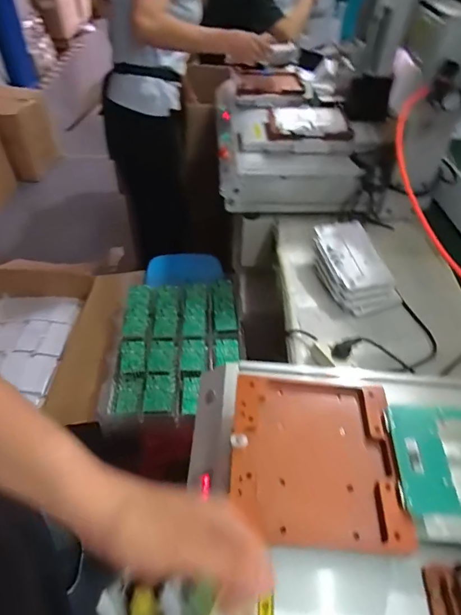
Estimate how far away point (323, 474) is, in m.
0.484
